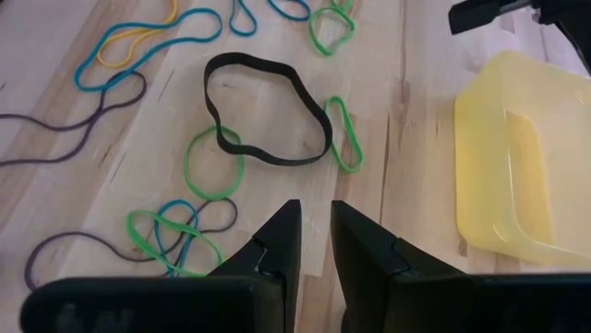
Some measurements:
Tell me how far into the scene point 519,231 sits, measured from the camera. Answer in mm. 213 mm
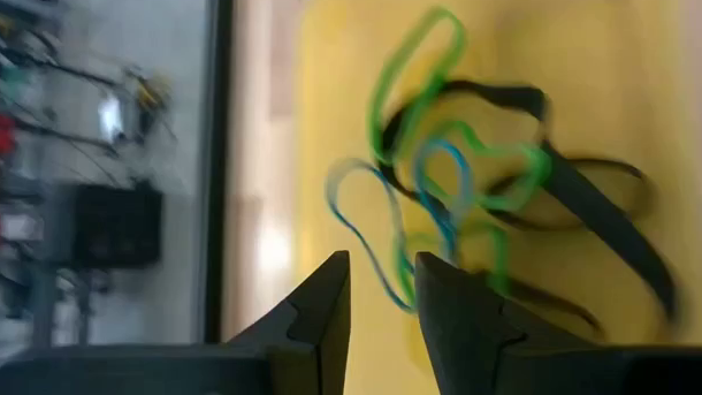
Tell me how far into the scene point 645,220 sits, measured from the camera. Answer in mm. 129 mm
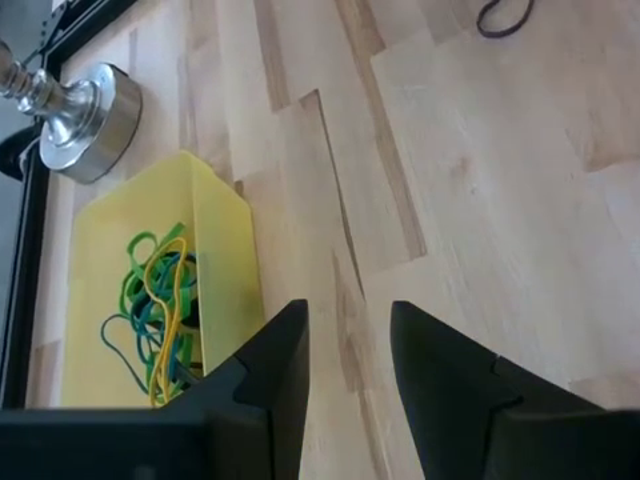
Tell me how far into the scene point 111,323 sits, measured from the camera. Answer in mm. 314 mm
